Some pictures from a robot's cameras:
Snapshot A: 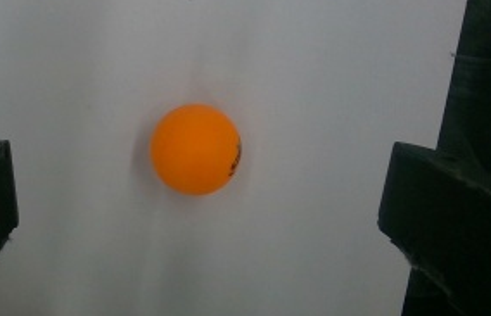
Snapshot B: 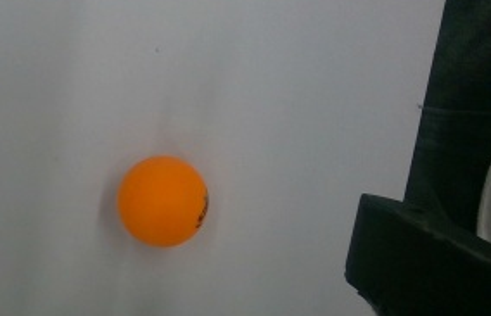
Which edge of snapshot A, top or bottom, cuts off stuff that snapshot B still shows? top
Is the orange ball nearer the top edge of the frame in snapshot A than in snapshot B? yes
